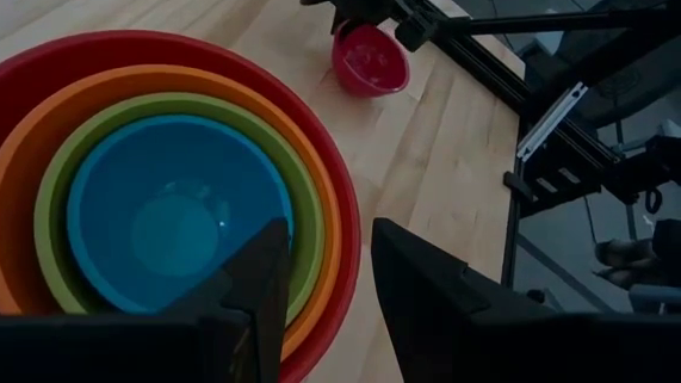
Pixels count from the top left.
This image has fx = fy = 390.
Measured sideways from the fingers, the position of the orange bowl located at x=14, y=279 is 16.2 cm left.
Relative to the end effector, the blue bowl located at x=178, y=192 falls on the left.
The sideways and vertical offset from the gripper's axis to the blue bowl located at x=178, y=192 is 11.5 cm left and 7.1 cm down.
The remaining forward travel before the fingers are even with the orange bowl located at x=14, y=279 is 7.3 cm.
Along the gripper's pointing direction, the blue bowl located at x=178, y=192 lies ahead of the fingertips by 20.1 cm.
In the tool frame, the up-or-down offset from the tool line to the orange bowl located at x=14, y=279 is 6.7 cm down.
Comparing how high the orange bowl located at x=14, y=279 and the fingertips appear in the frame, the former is lower.
